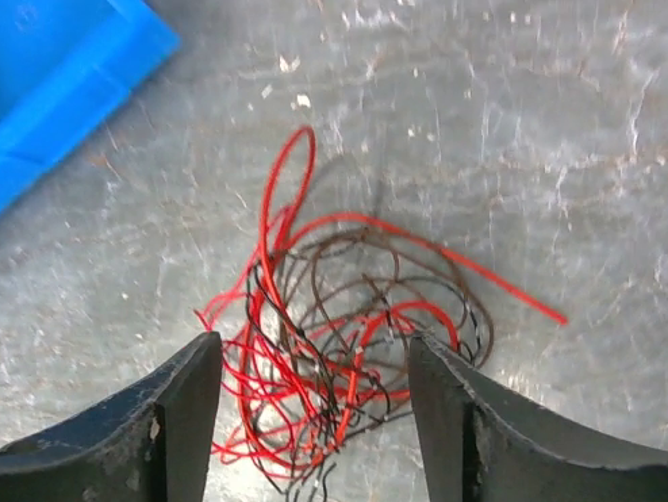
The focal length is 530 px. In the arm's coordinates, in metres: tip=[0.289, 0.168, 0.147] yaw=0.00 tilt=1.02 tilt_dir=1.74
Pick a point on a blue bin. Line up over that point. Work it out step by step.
Blue bin: pixel (18, 52)
Going straight down, the gripper lands at: (382, 344)
Offset right in the image ≈ -0.234 m
Offset up in the image ≈ 0.192 m
Image right, in the arm's axes = (cos(yaw), sin(yaw)) = (cos(0.00), sin(0.00)) = (1.000, 0.000)
Image up, in the arm's axes = (-sin(yaw), cos(yaw)) = (0.000, 1.000)
Move = offset right · image right + offset up · image up = -0.234 · (1.000, 0.000) + 0.192 · (0.000, 1.000) = (-0.234, 0.192) m
Goal = tip + move = (0.289, 0.168) + (-0.234, 0.192) = (0.055, 0.360) m
Length of the move = √((-0.234)² + 0.192²) = 0.303 m
Lined up to begin with (within 0.02 m)? 0.303 ≥ 0.02, so no
